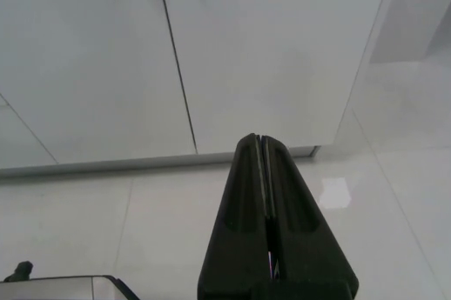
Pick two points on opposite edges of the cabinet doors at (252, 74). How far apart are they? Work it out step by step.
Actual span ≈ 40.1 cm
Edges: (182, 74), (355, 74)
Span in pixels = 355 - 182 = 173 px
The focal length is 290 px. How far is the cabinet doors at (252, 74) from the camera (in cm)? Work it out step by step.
Depth = focal length · actual span / span in pixels = 290 · 40.1 / 173 = 67.2 cm
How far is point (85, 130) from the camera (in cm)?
71.9
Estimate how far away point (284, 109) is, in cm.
74.4
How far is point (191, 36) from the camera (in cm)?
56.3
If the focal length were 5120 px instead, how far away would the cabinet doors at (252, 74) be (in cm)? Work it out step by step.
Depth = focal length · actual span / span in pixels = 5120 · 40.1 / 173 = 1186.8 cm
